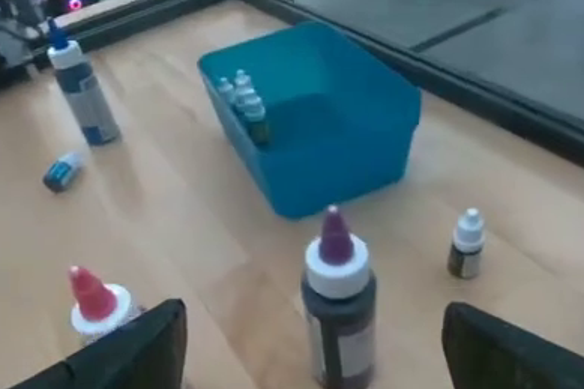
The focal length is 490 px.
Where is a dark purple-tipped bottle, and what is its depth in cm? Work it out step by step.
Position in the image: (338, 314)
Endpoints: (302, 300), (376, 300)
Apparent span = 376 - 302 = 74 px
True span ≈ 3.3 cm
Distance from the camera = focal length * true span / apparent span = 490 * 3.3 / 74 = 21.9 cm
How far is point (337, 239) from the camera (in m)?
0.199
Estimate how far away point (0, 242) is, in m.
0.406
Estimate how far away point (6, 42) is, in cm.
63.0
